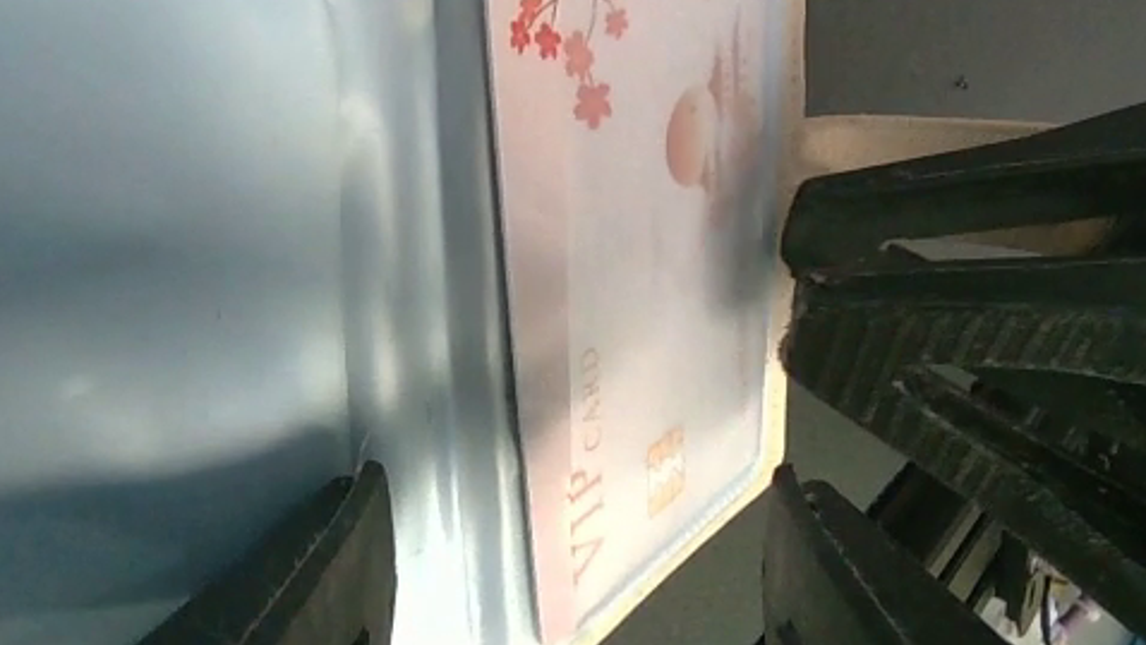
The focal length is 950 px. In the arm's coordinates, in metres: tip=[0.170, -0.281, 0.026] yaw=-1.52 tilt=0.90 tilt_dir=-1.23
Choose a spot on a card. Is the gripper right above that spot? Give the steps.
Card: pixel (636, 135)
Spot straight below the gripper: (493, 486)
Offset right in the image ≈ 0.022 m
Offset up in the image ≈ 0.036 m
Image right, in the arm's axes = (cos(yaw), sin(yaw)) = (cos(-1.52), sin(-1.52)) = (0.051, -0.999)
Image up, in the arm's axes = (-sin(yaw), cos(yaw)) = (0.999, 0.051)
Move = offset right · image right + offset up · image up = 0.022 · (0.051, -0.999) + 0.036 · (0.999, 0.051) = (0.037, -0.020) m
Goal = tip + move = (0.170, -0.281) + (0.037, -0.020) = (0.207, -0.301) m
Distance to move = √(0.037² + (-0.020)²) = 0.042 m
Lined up (within 0.02 m)? 0.042 ≥ 0.02, so no
